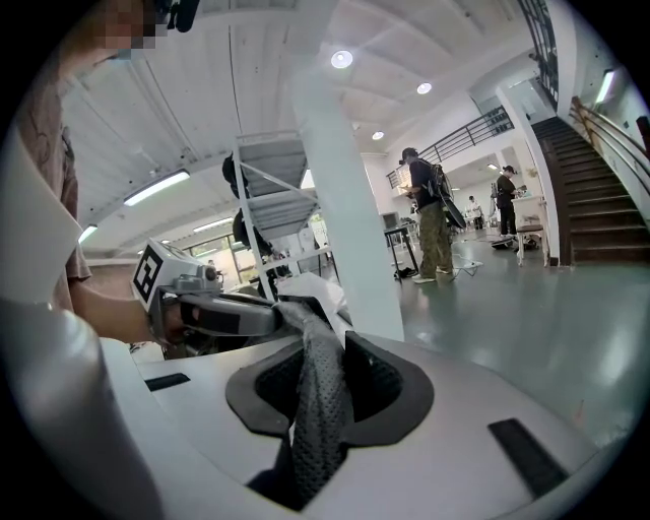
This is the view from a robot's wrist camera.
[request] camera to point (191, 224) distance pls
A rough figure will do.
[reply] 123 in
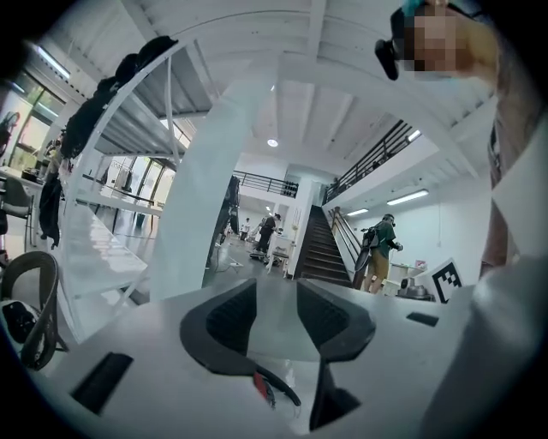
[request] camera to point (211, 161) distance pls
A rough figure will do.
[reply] 23 in
